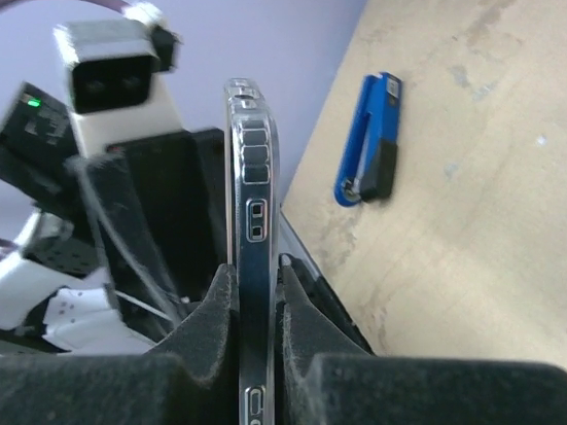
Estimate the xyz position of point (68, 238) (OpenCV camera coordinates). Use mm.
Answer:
(-162, 19, 327)

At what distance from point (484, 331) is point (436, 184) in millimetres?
141

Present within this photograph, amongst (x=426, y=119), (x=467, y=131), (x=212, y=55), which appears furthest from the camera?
(x=212, y=55)

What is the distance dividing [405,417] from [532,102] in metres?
0.36

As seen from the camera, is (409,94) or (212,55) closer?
(409,94)

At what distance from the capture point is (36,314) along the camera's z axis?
0.50 metres

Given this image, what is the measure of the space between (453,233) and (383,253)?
9.2cm

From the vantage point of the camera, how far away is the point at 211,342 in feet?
0.27

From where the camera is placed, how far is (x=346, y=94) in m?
0.63

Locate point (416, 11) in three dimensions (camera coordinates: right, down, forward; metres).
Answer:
(0.151, -0.229, 0.523)

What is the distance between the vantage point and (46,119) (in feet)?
0.90

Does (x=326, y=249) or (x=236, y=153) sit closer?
(x=236, y=153)

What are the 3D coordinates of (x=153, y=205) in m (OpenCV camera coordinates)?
(-0.066, -0.004, 0.226)

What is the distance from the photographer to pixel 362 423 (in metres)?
0.03

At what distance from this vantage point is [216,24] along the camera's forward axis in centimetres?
64.5

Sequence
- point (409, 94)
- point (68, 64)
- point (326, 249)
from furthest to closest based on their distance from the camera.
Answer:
point (326, 249)
point (409, 94)
point (68, 64)

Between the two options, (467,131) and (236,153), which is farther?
(467,131)

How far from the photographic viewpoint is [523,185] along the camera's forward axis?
32.4 cm

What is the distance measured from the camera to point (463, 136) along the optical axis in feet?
1.29

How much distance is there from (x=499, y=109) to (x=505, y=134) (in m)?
0.02

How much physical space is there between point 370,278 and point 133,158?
0.30 m

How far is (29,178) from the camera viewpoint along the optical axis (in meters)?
0.29

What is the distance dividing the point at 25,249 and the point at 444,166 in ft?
1.21
